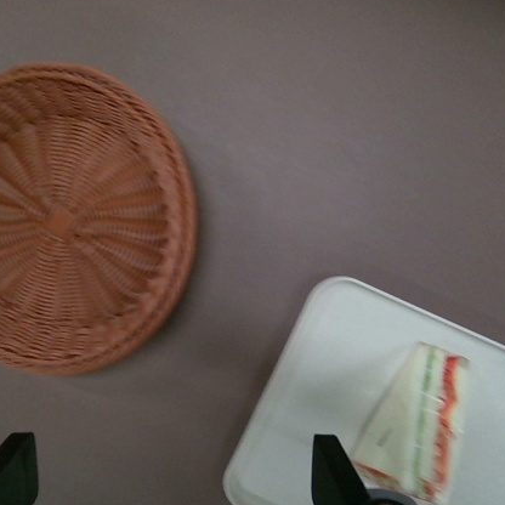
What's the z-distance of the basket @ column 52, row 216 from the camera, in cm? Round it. approximately 49cm
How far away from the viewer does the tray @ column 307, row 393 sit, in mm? approximately 472mm
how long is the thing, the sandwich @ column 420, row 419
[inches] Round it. approximately 6in
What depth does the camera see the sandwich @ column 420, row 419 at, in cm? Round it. approximately 44cm
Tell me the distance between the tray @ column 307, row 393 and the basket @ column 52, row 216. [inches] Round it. approximately 13in
